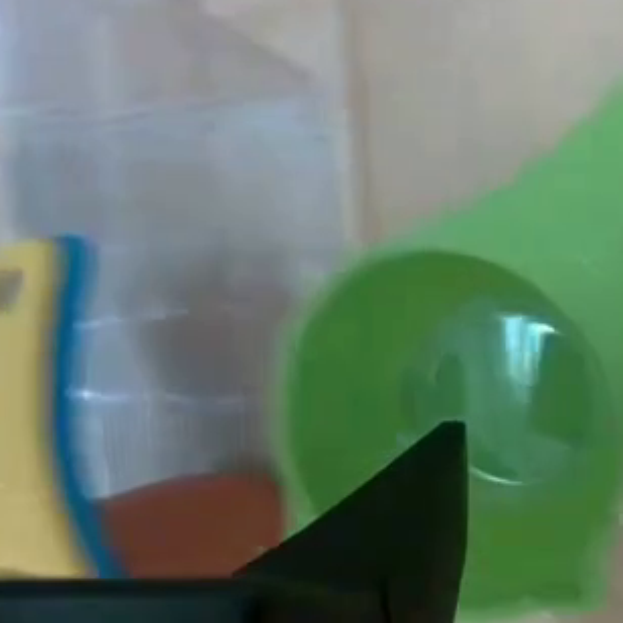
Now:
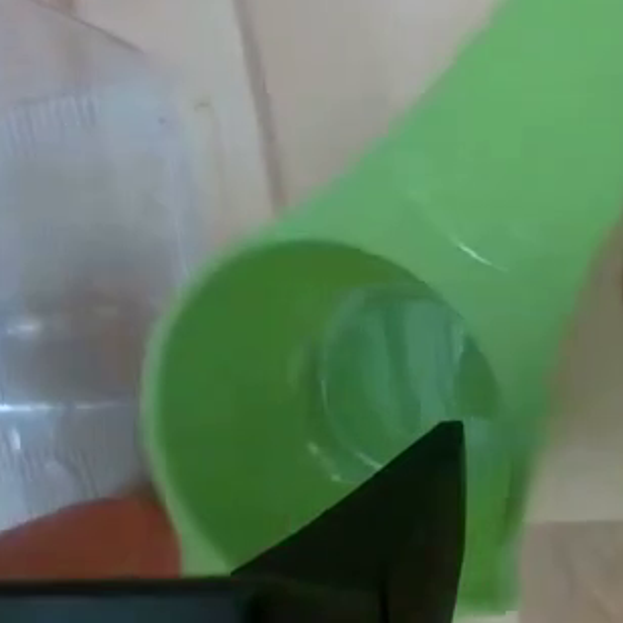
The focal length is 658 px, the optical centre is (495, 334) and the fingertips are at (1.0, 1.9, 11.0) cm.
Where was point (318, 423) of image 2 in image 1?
[413, 420]
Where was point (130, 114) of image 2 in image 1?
[288, 130]
